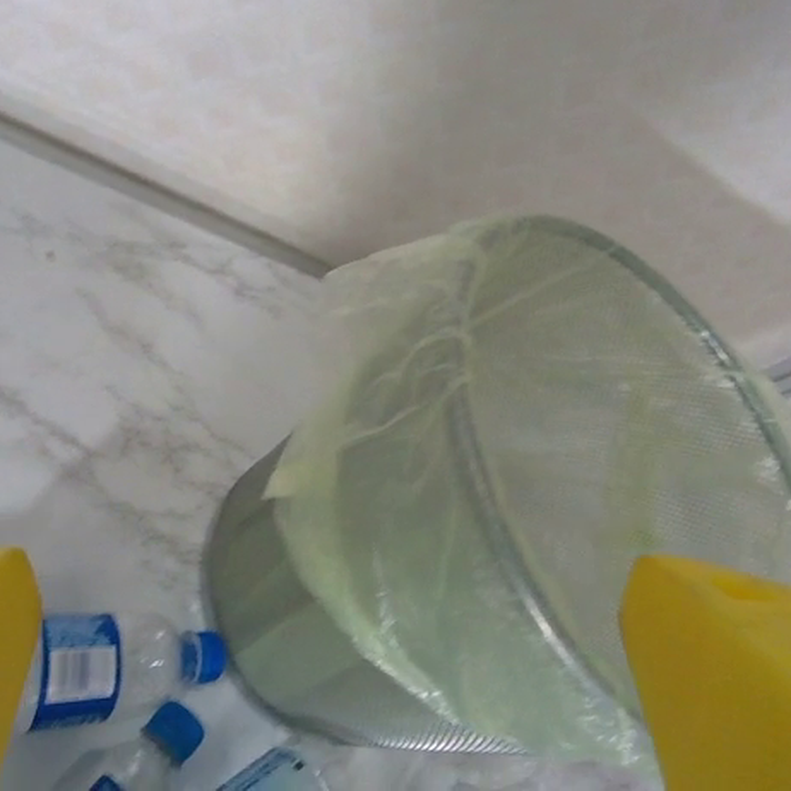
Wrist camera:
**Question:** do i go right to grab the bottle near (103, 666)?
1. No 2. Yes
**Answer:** 1.

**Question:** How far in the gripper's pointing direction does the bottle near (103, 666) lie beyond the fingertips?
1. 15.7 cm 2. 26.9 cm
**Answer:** 1.

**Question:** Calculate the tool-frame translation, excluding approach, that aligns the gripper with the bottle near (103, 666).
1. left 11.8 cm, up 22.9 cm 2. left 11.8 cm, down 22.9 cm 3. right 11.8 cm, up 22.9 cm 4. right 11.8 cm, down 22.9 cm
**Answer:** 2.

